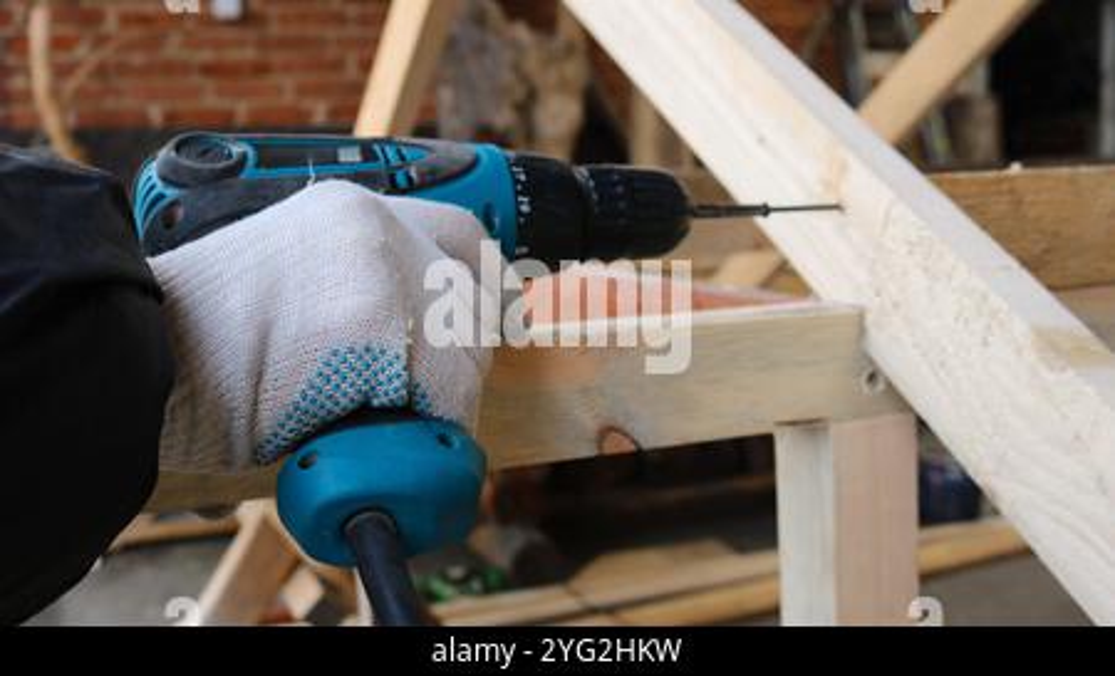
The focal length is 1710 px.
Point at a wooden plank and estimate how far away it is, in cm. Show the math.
Position in the image: (647, 407)
Opposite edges: (149, 503), (863, 355)
Apparent size = √((863 - 149)² + (503 - 355)²) = 729 px
Physical size ≈ 35.6 cm
Depth = focal length · physical size / apparent size = 1710 · 35.6 / 729 = 83.5 cm
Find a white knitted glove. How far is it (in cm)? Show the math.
Position in the image: (313, 323)
Opposite edges: (167, 407), (484, 238)
Apparent size = √((484 - 167)² + (407 - 238)²) = 359 px
Physical size ≈ 14.7 cm
Depth = focal length · physical size / apparent size = 1710 · 14.7 / 359 = 70.0 cm
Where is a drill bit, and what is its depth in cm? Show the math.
Position in the image: (754, 209)
Opposite edges: (690, 211), (841, 206)
Apparent size = √((841 - 690)² + (211 - 206)²) = 151 px
Physical size ≈ 8.1 cm
Depth = focal length · physical size / apparent size = 1710 · 8.1 / 151 = 91.7 cm
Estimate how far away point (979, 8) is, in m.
1.255
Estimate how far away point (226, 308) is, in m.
0.699
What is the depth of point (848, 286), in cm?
86.3
